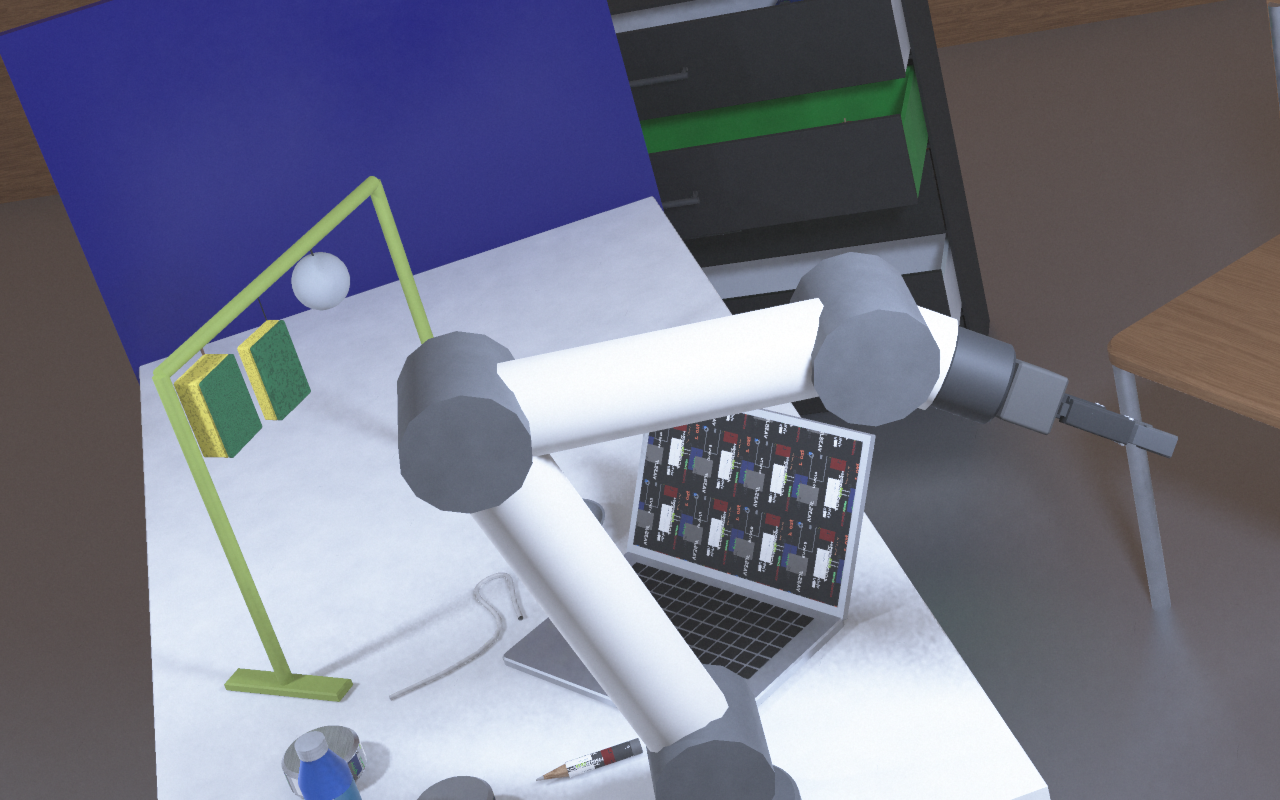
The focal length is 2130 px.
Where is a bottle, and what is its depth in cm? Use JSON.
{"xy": [323, 771], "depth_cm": 206.4}
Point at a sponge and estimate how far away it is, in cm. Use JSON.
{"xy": [274, 370], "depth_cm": 233.9}
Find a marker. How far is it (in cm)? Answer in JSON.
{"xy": [595, 760], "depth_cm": 213.5}
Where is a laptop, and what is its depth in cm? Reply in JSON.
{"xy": [737, 545], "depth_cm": 234.0}
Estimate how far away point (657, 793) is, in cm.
190.0
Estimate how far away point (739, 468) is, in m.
2.340
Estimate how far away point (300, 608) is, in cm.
254.9
